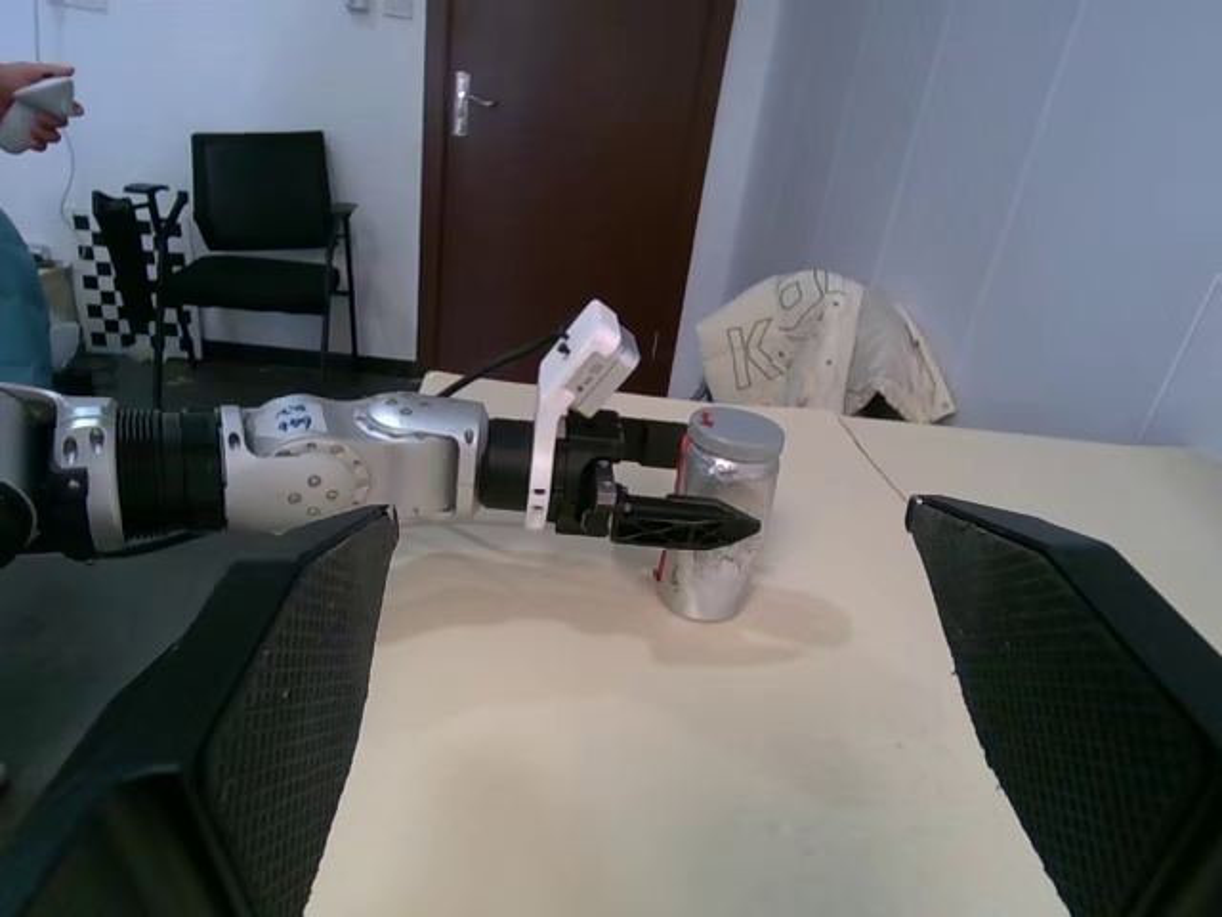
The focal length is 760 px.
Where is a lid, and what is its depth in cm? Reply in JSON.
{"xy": [736, 434], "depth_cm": 37.8}
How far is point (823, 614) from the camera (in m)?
0.43
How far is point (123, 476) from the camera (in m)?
0.30
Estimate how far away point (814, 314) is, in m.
1.42
